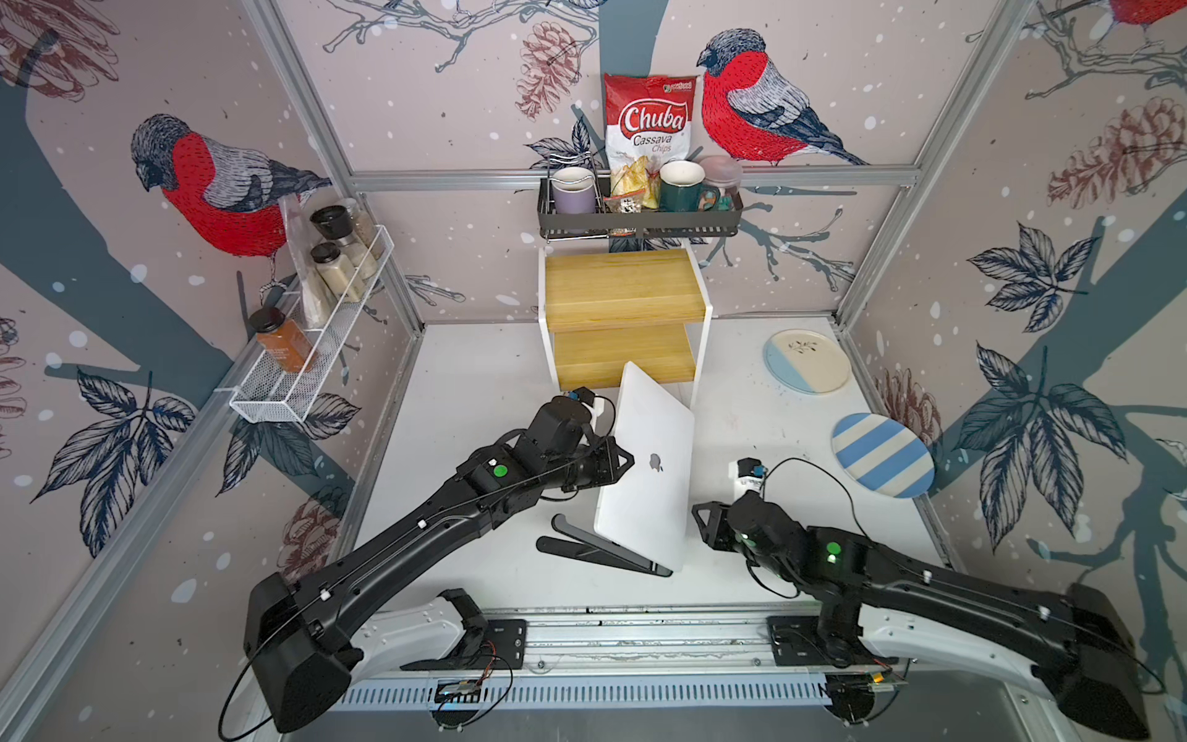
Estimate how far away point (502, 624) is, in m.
0.762
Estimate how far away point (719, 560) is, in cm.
83.1
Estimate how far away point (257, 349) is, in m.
0.691
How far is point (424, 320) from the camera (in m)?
1.268
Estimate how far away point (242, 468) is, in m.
0.692
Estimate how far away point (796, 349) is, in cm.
115.9
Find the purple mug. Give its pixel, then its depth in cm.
(575, 191), 82.2 cm
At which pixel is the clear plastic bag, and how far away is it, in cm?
(297, 209), 74.4 cm
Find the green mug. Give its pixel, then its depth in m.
(681, 184), 0.811 m
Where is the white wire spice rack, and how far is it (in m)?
(294, 367), 0.666 m
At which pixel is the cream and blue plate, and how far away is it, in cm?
(805, 361), 114.1 cm
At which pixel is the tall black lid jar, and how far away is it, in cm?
(334, 223), 78.9 cm
